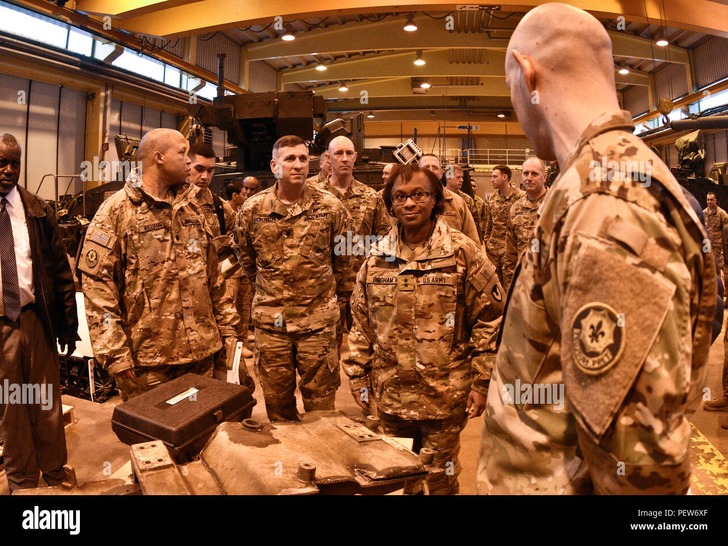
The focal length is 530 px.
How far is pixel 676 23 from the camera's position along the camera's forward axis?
934 cm

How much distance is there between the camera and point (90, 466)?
138 inches

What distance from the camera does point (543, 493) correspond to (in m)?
1.06

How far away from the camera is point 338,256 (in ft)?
12.1

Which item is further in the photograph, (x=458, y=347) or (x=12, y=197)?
(x=12, y=197)

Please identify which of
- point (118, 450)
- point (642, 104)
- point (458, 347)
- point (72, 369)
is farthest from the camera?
point (642, 104)

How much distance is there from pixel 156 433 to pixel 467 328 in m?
1.40

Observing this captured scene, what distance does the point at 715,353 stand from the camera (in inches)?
253

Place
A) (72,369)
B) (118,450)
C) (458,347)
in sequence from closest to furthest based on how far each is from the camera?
(458,347) < (118,450) < (72,369)

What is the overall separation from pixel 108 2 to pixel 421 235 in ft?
30.8

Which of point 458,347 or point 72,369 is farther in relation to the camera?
point 72,369

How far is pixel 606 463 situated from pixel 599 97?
0.66 meters

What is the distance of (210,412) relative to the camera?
1.96m

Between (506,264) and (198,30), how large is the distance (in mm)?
7771

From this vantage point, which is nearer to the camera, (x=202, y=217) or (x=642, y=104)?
(x=202, y=217)

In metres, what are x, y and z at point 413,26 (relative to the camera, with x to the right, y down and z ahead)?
(1.05, -5.22, 11.22)

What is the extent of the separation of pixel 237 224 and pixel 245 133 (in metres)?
4.35

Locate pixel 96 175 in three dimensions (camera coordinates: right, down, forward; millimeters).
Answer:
(-6364, -2314, 12596)

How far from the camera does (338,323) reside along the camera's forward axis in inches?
143

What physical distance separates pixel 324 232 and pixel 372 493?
7.21ft

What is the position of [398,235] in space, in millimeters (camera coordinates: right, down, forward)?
(163, -181, 2519)

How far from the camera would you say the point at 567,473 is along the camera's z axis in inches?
40.7

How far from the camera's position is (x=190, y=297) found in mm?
2939
